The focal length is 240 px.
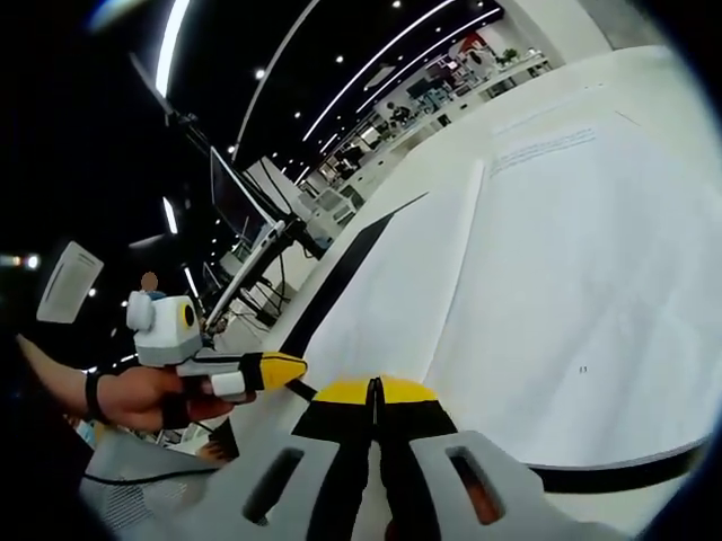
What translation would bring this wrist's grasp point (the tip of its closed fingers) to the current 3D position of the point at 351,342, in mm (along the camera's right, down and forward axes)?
(-20, -6, 72)

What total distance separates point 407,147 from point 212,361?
9.558 ft

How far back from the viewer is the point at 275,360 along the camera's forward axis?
0.21 metres

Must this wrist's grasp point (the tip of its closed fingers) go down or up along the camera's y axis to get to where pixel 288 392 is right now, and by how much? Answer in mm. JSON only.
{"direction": "down", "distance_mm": 62}

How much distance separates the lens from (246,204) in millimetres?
464

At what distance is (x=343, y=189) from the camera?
3074mm

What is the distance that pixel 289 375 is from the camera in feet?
0.70

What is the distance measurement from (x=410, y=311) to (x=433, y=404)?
0.09m

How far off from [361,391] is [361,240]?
35.3 centimetres

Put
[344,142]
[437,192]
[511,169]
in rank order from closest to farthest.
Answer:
[511,169]
[437,192]
[344,142]

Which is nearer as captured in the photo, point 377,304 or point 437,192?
point 377,304

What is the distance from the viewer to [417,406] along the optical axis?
0.08 meters

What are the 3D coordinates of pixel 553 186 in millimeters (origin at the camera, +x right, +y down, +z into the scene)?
(133, -66, 127)

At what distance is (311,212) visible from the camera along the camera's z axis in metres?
3.59

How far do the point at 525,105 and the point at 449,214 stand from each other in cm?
41.2

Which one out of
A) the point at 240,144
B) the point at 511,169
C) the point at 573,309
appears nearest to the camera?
the point at 573,309

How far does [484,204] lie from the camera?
7.31 inches

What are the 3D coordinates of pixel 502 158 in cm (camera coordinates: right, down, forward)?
(15.2, -13.6, 21.9)

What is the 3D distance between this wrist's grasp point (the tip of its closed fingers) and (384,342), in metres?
0.04

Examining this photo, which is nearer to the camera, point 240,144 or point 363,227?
point 363,227

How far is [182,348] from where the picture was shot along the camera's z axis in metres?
0.17

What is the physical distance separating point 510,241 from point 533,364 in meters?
0.08

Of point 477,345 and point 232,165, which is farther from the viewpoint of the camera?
point 232,165

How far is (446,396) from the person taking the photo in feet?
0.31

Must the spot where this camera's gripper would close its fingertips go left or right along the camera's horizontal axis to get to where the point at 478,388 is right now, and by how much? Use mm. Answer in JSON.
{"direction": "right", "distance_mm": 41}

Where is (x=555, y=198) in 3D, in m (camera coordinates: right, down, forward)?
(0.125, -0.052, 0.119)

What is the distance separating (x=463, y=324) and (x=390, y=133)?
5.52 m
